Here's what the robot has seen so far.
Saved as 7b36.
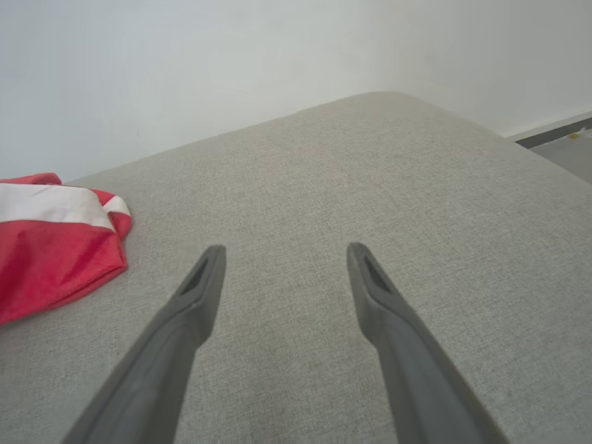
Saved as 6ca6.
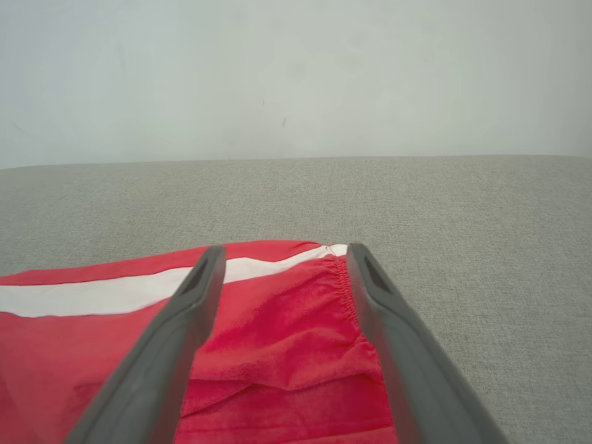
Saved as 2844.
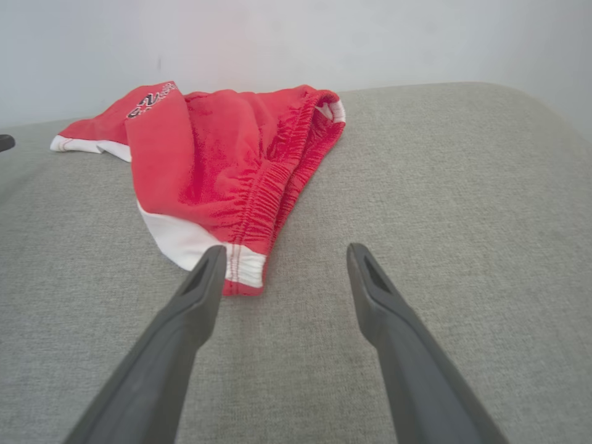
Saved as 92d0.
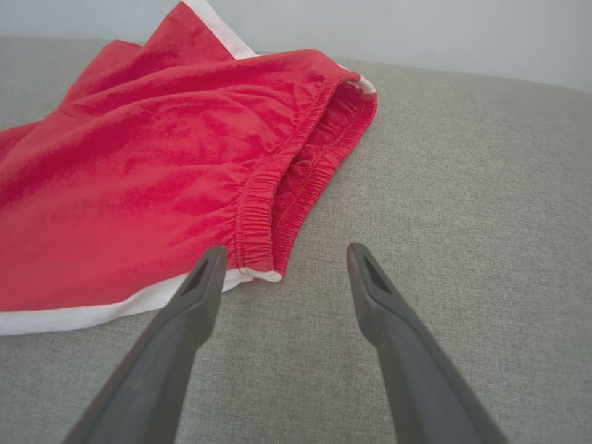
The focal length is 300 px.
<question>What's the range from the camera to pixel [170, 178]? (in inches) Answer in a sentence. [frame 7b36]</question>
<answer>Relative to the camera, pixel [170, 178] sits at a depth of 14.3 in.</answer>
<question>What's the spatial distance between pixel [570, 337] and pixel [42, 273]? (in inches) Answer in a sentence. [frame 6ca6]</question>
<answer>The vector from pixel [570, 337] to pixel [42, 273] has a length of 16.5 in.</answer>
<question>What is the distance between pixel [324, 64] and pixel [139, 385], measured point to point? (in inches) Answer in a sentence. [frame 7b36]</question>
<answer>The segment joining pixel [324, 64] and pixel [139, 385] has a length of 26.0 in.</answer>
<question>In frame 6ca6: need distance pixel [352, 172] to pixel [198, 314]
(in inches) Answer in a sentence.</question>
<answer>A straight line from pixel [352, 172] to pixel [198, 314] would be 12.9 in long.</answer>
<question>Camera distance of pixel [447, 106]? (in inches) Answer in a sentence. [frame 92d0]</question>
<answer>Pixel [447, 106] lies at roughly 11.6 in from the camera.</answer>
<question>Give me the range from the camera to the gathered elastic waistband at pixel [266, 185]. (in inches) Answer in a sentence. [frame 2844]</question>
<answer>Measured from the camera, the gathered elastic waistband at pixel [266, 185] is 6.4 in away.</answer>
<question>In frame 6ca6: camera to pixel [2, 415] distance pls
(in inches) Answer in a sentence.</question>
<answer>Pixel [2, 415] sits 6.7 in from the camera.</answer>
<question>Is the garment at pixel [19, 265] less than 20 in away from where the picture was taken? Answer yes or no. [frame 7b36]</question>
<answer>yes</answer>
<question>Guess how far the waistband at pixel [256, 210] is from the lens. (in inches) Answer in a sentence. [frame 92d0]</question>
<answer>The z-distance from the camera to the waistband at pixel [256, 210] is 6.9 in.</answer>
